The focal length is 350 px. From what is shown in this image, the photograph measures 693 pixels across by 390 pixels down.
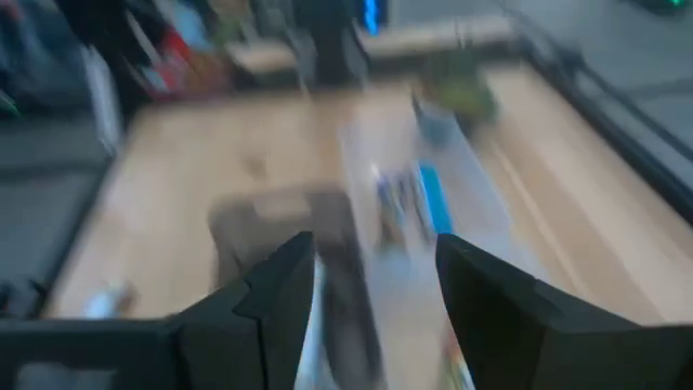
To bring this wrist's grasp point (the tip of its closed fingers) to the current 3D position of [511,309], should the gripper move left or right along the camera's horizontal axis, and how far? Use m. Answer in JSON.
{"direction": "right", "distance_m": 0.022}

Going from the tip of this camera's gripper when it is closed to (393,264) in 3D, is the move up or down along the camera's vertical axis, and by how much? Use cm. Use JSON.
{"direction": "down", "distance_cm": 5.7}

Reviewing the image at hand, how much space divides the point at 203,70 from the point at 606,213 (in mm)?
647

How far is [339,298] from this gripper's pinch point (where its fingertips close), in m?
0.260

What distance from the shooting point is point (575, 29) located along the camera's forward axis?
2563 millimetres

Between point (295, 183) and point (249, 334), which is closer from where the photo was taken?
point (249, 334)

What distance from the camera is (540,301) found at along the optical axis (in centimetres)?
6.5

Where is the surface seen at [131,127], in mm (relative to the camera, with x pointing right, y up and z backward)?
(-362, 114, -587)

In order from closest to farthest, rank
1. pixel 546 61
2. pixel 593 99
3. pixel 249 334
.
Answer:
pixel 249 334
pixel 593 99
pixel 546 61

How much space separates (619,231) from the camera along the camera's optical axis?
39.2 cm

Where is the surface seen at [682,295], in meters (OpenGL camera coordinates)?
(0.330, -0.098, -0.339)

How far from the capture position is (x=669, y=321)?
32.3cm

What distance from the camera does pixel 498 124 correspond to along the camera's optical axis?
534mm

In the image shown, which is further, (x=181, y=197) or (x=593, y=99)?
(x=593, y=99)

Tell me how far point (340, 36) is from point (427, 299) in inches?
17.75

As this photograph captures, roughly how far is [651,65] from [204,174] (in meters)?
2.823

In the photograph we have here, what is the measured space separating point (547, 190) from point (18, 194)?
28.33 inches

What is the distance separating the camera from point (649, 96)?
1.997 meters

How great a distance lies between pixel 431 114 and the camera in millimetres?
464

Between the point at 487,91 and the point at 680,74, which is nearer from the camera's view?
the point at 487,91

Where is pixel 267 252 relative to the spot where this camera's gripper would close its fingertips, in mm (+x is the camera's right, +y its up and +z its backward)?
(-99, -48, -290)

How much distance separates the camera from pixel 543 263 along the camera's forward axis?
0.371 m

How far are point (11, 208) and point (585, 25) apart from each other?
3.355 meters

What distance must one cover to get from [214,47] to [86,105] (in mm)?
259

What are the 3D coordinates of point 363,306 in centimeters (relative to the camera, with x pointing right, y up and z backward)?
(1.8, -11.1, -34.8)

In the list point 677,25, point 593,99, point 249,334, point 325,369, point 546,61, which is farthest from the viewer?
point 677,25

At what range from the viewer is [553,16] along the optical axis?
2.724m
